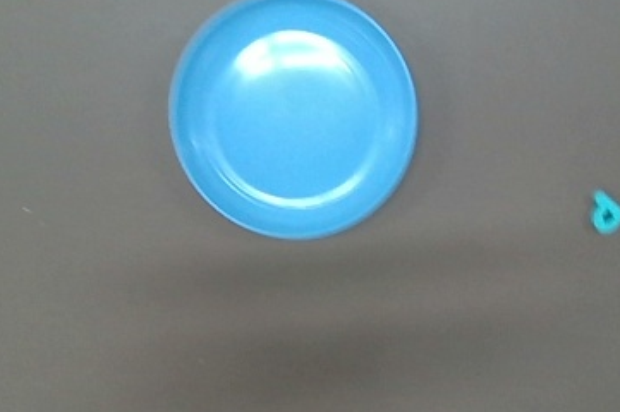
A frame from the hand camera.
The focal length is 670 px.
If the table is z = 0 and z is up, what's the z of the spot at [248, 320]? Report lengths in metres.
0.000 m.

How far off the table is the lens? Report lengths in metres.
0.562 m.

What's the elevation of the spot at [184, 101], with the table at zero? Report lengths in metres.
0.020 m.

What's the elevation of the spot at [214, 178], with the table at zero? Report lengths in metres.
0.017 m.

